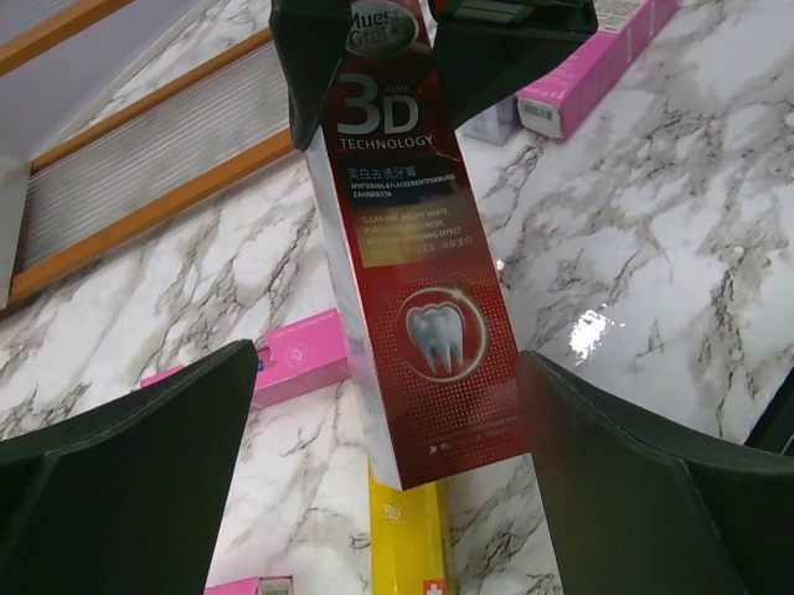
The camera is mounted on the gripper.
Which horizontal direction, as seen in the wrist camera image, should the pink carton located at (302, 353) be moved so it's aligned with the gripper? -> right
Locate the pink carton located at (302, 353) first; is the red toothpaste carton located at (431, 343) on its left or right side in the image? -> right
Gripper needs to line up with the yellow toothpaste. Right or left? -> right
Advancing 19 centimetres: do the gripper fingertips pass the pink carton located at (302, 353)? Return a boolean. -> true
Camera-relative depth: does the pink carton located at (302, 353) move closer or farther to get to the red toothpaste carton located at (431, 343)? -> closer
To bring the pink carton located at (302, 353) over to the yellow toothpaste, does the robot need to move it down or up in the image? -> down
